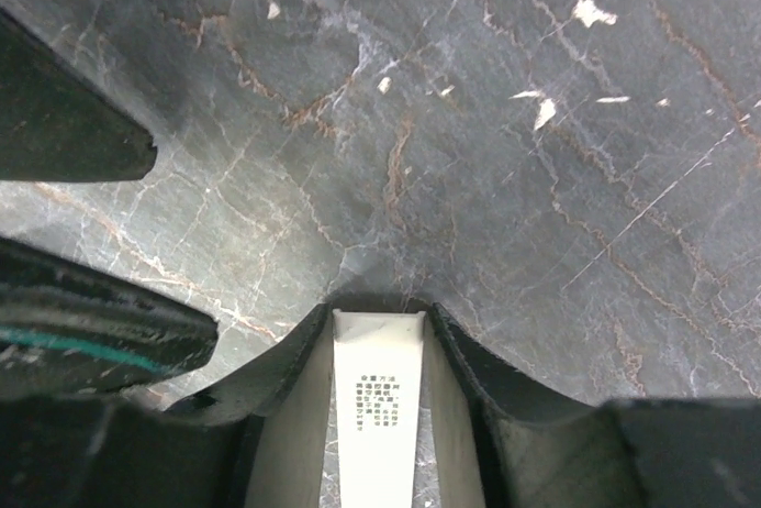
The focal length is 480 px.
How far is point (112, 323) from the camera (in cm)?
6.8
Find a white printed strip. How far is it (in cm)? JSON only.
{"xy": [378, 338], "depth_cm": 15.5}
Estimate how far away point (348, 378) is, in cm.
16.3
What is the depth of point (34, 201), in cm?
13.6
